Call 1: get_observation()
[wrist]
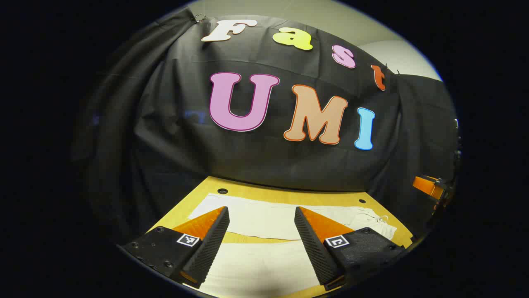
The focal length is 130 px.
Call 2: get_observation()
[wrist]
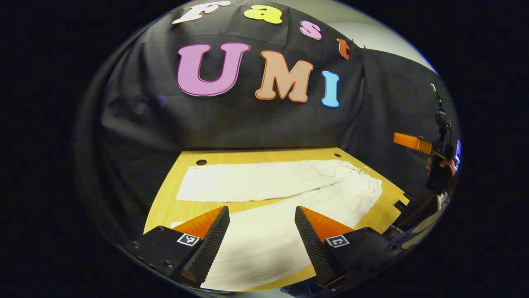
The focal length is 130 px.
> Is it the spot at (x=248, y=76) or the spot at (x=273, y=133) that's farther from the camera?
The spot at (x=273, y=133).
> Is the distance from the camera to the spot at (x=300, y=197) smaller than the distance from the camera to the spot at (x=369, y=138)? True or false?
True.
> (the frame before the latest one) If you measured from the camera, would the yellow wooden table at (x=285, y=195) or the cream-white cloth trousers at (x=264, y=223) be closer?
The cream-white cloth trousers.
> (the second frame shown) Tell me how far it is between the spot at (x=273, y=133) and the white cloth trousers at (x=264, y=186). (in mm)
349 mm.
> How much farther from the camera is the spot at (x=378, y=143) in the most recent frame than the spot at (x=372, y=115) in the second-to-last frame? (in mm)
130 mm.
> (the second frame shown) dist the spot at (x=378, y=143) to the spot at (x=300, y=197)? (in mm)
722 mm.
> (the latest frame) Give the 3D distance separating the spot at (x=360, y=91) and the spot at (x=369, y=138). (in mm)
368 mm.
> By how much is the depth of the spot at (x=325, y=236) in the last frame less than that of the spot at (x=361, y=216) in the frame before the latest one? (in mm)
342 mm.
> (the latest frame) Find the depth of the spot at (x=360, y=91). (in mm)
601 mm.
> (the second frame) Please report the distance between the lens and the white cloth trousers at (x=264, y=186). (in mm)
459 mm.
